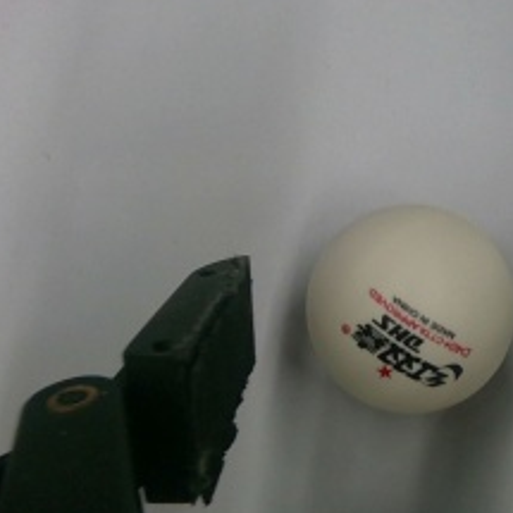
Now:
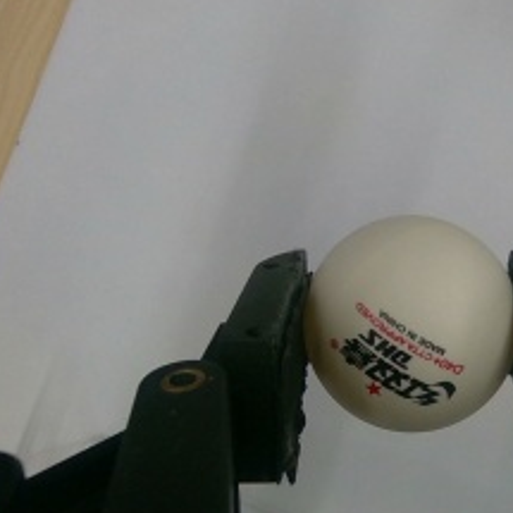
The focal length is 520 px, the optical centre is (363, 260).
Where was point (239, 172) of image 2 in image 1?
out of view
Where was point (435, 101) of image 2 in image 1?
out of view
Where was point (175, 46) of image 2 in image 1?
out of view
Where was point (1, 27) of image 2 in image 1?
out of view
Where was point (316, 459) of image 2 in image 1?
out of view
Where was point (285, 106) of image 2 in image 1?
out of view
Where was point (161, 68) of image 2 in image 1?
out of view
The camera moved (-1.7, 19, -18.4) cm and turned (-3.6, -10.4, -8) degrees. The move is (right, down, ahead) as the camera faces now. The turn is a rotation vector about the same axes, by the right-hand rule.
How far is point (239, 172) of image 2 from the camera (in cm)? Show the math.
In image 1: out of view, so can't triangulate
Depth ≈ 31.0 cm
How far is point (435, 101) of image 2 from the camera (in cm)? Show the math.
In image 1: out of view, so can't triangulate
Depth ≈ 29.4 cm
